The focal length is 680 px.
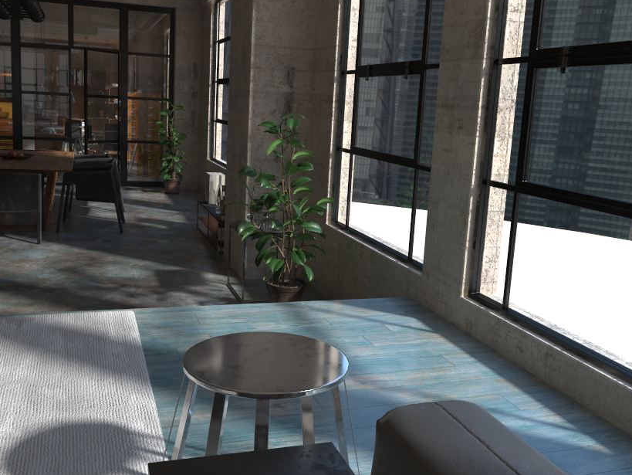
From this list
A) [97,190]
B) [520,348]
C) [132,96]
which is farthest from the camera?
[132,96]

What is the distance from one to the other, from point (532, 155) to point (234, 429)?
1877 mm

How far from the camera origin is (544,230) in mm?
3179

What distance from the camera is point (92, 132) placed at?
11.4 meters

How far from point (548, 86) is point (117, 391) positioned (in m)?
2.30

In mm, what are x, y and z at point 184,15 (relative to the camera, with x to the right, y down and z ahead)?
(-2252, -3816, 11697)

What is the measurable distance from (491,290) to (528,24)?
135 cm

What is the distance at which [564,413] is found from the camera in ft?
9.04

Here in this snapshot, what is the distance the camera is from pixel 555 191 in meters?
3.08

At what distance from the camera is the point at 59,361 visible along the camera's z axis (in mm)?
2996

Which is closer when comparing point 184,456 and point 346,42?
point 184,456

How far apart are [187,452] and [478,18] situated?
258 centimetres

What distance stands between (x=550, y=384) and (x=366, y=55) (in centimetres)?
299

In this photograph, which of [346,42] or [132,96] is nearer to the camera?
[346,42]

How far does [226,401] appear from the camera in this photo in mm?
2117

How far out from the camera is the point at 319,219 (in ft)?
19.7

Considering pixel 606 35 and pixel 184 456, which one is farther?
pixel 606 35

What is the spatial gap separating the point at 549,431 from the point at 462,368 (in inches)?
24.8

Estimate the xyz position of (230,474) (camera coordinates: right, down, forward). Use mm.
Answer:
(-180, 497, 1448)

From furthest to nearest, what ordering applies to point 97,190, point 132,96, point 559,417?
point 132,96
point 97,190
point 559,417

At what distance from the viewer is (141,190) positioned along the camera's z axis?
11.8 metres

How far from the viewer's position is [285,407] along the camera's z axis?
2677 mm

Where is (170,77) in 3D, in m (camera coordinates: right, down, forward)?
(-2.57, -2.82, 12.04)
